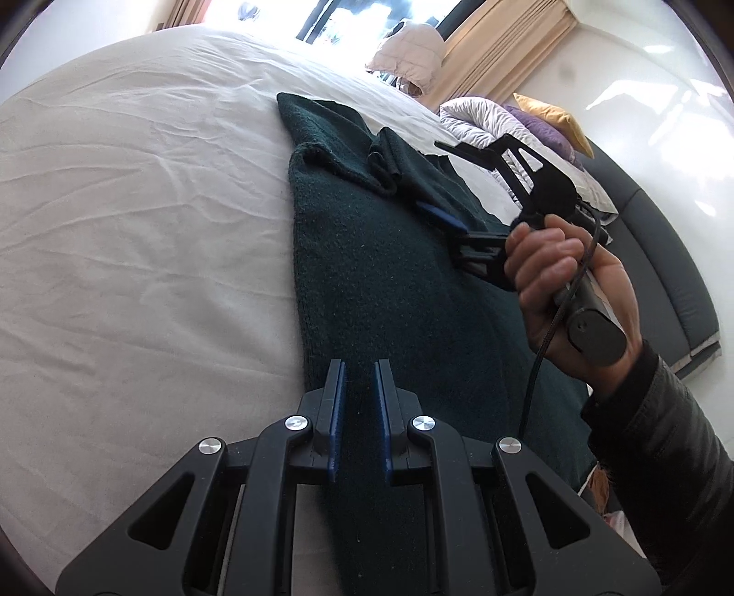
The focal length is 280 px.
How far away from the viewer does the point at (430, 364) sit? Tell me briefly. Depth: 0.159 m.
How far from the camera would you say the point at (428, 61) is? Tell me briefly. I'd estimate 1.504 m.
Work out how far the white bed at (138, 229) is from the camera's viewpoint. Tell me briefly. It's roughly 0.103 m from the lens.
